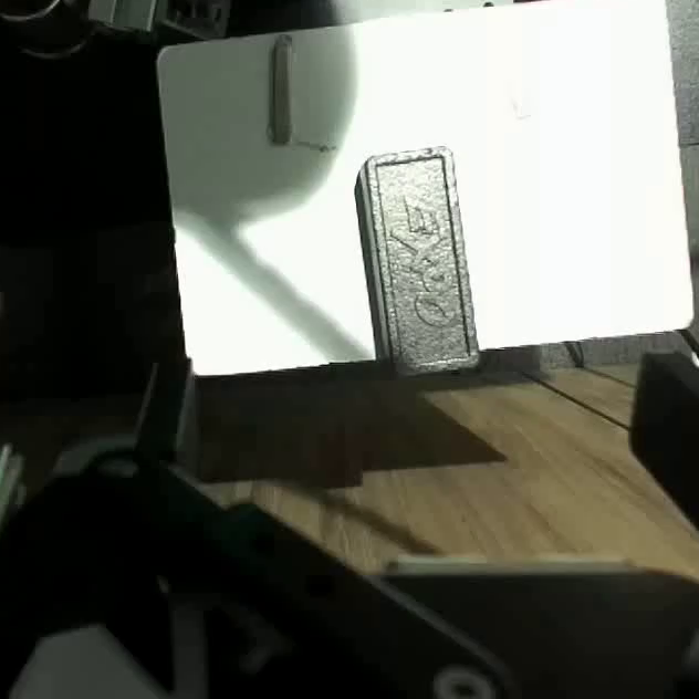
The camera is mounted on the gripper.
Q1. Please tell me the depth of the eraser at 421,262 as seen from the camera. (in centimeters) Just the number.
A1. 46.4

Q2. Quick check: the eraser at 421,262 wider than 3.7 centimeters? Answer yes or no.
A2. yes

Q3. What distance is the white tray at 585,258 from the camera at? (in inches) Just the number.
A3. 18.6

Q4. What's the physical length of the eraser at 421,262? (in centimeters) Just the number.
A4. 12.8

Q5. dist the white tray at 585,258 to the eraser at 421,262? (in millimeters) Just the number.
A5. 97

